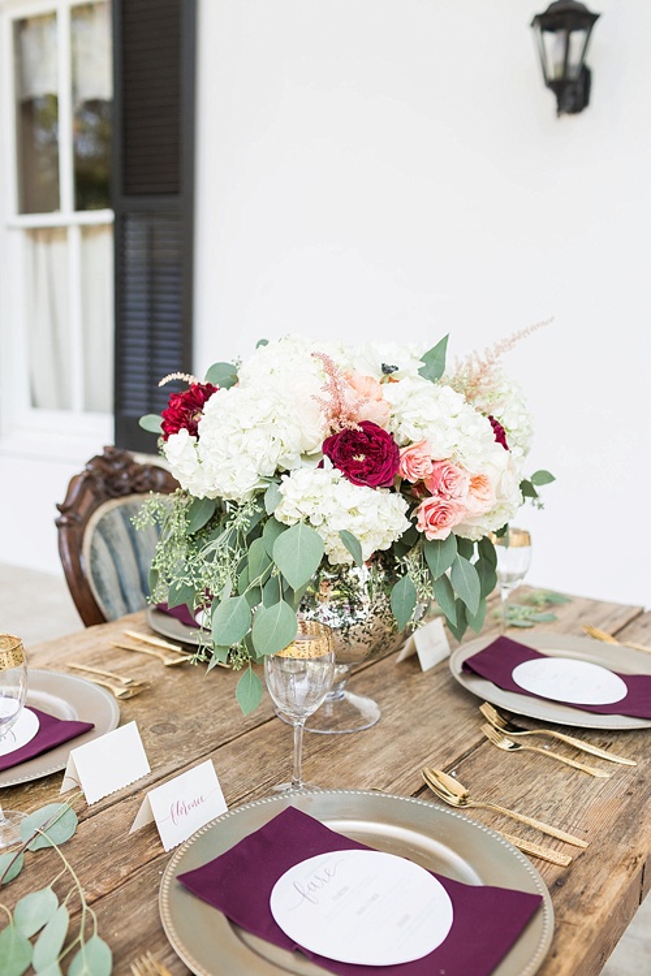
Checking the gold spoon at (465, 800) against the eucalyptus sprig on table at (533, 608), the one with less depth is the gold spoon.
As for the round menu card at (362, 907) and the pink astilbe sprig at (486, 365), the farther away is the pink astilbe sprig.
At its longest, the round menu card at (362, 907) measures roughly 16 cm.
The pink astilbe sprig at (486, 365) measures 4 cm across.
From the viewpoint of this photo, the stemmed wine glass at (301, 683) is 134 cm away.
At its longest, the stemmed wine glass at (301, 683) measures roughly 17 cm.
